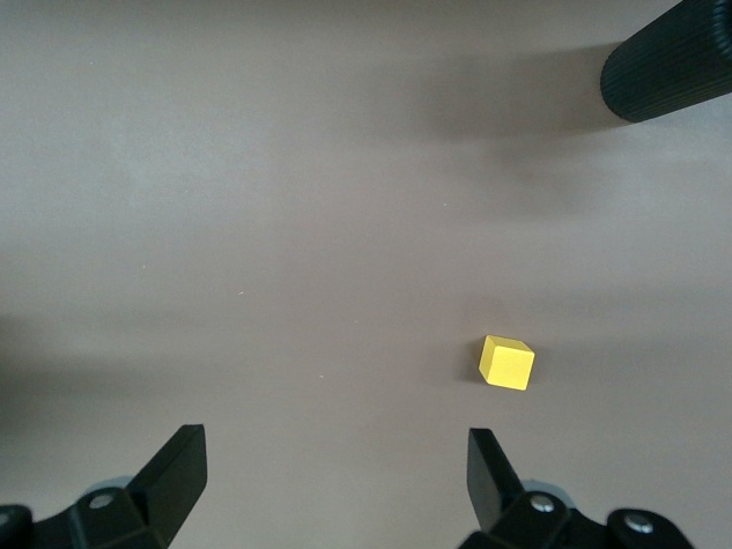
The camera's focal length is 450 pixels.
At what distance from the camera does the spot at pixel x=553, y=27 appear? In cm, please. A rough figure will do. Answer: The spot at pixel x=553, y=27 is at a depth of 52 cm.
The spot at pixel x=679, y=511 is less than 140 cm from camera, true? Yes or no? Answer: yes
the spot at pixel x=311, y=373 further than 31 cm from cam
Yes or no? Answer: yes
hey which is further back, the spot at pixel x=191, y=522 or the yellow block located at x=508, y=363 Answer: Of the spot at pixel x=191, y=522 and the yellow block located at x=508, y=363, the camera is farther from the spot at pixel x=191, y=522.
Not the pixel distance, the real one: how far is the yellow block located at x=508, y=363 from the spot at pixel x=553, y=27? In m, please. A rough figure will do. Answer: The estimated distance from the spot at pixel x=553, y=27 to the yellow block located at x=508, y=363 is 0.40 m.
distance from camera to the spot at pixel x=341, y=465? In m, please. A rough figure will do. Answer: The spot at pixel x=341, y=465 has a depth from the camera of 0.61 m.
